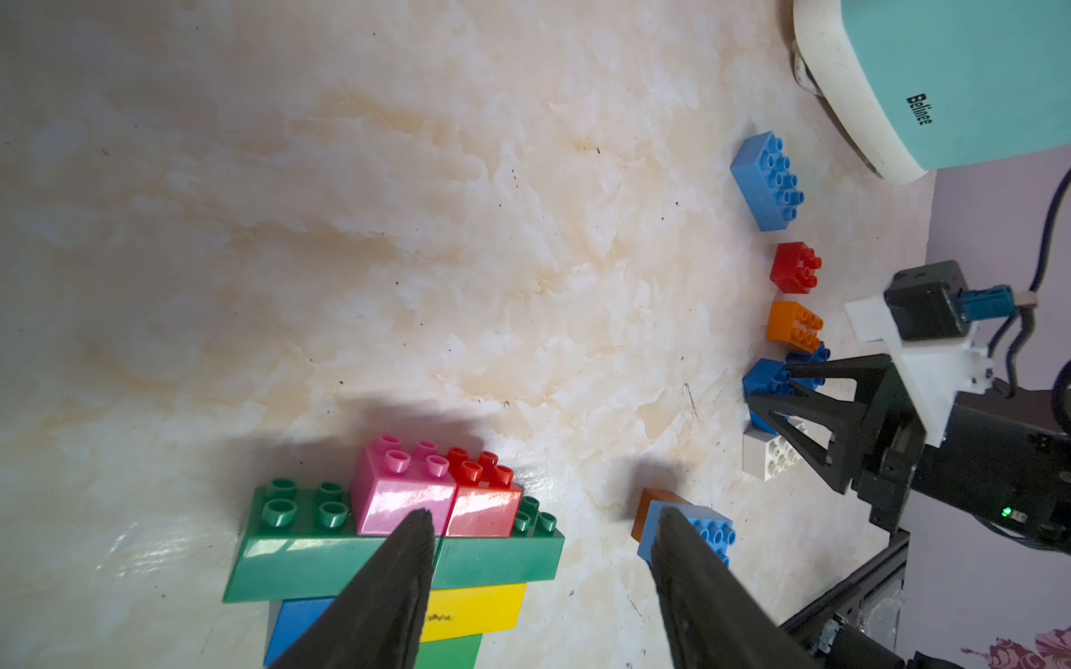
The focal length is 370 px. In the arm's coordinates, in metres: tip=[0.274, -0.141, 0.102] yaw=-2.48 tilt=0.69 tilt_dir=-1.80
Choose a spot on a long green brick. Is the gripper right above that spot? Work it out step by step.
Long green brick: pixel (299, 561)
Where the gripper would land: (433, 429)
Gap right in the picture ≈ -0.052 m
Gap up in the picture ≈ -0.021 m
Picture right, in the arm's axes = (cos(yaw), sin(yaw)) = (cos(-2.48), sin(-2.48)) = (-0.789, -0.614)
Picture up, in the arm's axes = (-sin(yaw), cos(yaw)) = (0.614, -0.789)
Move = gap right × picture right + gap up × picture up = -0.052 × (-0.789, -0.614) + (-0.021) × (0.614, -0.789) = (0.028, 0.048) m
Target = tip + move = (0.274, -0.141) + (0.028, 0.048) = (0.302, -0.093) m
Length of the move = √(0.028² + 0.048²) = 0.056 m
Lined up (within 0.02 m)? 0.056 ≥ 0.02, so no
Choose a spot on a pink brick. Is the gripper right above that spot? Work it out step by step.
Pink brick: pixel (403, 479)
Where the gripper would land: (433, 429)
Gap right in the picture ≈ -0.020 m
Gap up in the picture ≈ -0.005 m
Picture right, in the arm's axes = (cos(yaw), sin(yaw)) = (cos(-2.48), sin(-2.48)) = (-0.789, -0.614)
Picture up, in the arm's axes = (-sin(yaw), cos(yaw)) = (0.614, -0.789)
Move = gap right × picture right + gap up × picture up = -0.020 × (-0.789, -0.614) + (-0.005) × (0.614, -0.789) = (0.013, 0.016) m
Target = tip + move = (0.274, -0.141) + (0.013, 0.016) = (0.287, -0.125) m
Length of the move = √(0.013² + 0.016²) = 0.021 m
Lined up (within 0.02 m)? 0.021 ≥ 0.02, so no
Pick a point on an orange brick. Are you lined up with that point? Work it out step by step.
Orange brick: pixel (794, 326)
Where the gripper would land: (433, 429)
Gap right in the picture ≈ 0.296 m
Gap up in the picture ≈ 0.033 m
Picture right, in the arm's axes = (cos(yaw), sin(yaw)) = (cos(-2.48), sin(-2.48)) = (-0.789, -0.614)
Picture up, in the arm's axes = (-sin(yaw), cos(yaw)) = (0.614, -0.789)
Move = gap right × picture right + gap up × picture up = 0.296 × (-0.789, -0.614) + 0.033 × (0.614, -0.789) = (-0.213, -0.208) m
Target = tip + move = (0.274, -0.141) + (-0.213, -0.208) = (0.061, -0.349) m
Length of the move = √((-0.213)² + (-0.208)²) = 0.298 m
Lined up (within 0.02 m)? 0.298 ≥ 0.02, so no
